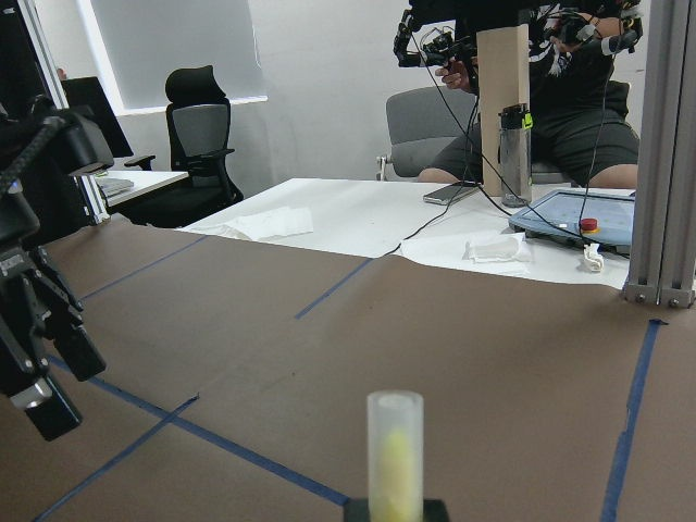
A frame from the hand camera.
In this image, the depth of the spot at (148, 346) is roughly sixty-six centimetres.
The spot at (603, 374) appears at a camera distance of forty-eight centimetres.
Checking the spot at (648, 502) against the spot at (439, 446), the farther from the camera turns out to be the spot at (439, 446).
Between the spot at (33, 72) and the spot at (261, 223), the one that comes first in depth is the spot at (33, 72).
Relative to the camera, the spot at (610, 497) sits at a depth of thirty-six centimetres.
